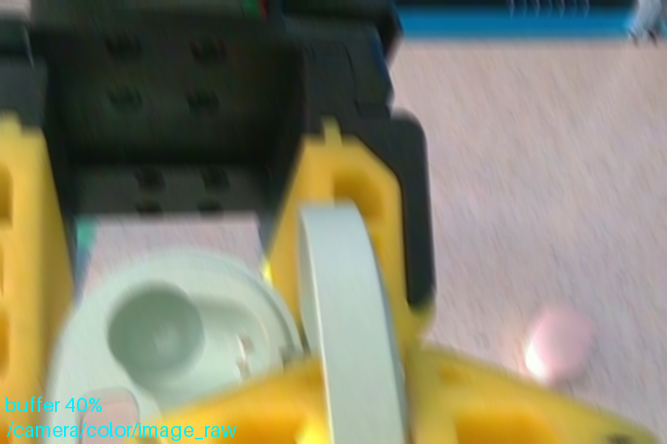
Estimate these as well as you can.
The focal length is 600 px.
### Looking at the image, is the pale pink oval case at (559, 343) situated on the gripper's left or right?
Right

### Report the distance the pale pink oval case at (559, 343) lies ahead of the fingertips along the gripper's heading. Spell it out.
Twenty-five centimetres

